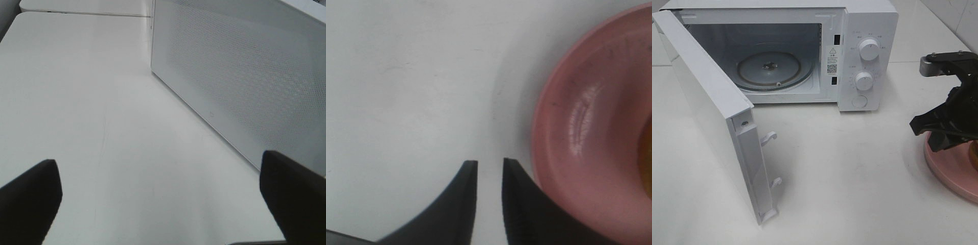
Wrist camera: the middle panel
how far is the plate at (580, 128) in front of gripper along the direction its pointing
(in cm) Still 10.2 centimeters.
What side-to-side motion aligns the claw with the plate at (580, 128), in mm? Probably 82 millimeters right.
